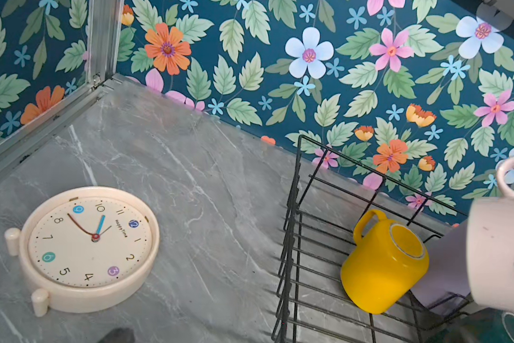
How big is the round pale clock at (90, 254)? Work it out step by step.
Actual span ≈ 13.0 cm
Opposite edges: (64, 191), (112, 305)
Span in the image = √((112 - 64)² + (305 - 191)²) = 124 px
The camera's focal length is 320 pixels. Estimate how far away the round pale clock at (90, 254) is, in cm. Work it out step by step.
Depth = focal length · actual span / span in the image = 320 · 13.0 / 124 = 33.5 cm
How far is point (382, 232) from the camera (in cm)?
39.6
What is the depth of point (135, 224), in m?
0.364
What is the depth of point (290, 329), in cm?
38.6
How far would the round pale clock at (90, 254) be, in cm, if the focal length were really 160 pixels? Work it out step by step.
Depth = focal length · actual span / span in the image = 160 · 13.0 / 124 = 16.8 cm
